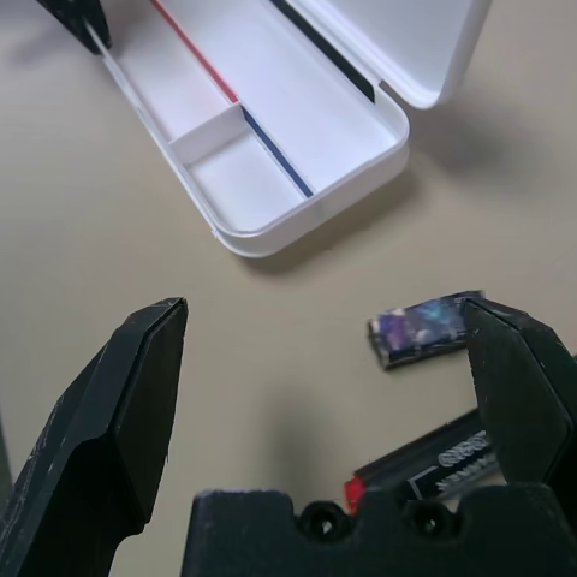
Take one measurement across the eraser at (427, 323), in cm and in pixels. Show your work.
True size ≈ 1.9 cm
Endpoints: (421, 302), (437, 355)
Size in pixels = √((437 - 421)² + (355 - 302)²) = 55 px
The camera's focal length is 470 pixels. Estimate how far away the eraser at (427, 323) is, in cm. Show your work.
Depth = focal length · true size / size in pixels = 470 · 1.9 / 55 = 16.2 cm
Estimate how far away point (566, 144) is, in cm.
18.9
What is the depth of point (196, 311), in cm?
17.3
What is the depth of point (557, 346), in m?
0.09
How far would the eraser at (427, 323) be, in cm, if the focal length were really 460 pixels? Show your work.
Depth = focal length · true size / size in pixels = 460 · 1.9 / 55 = 15.9 cm
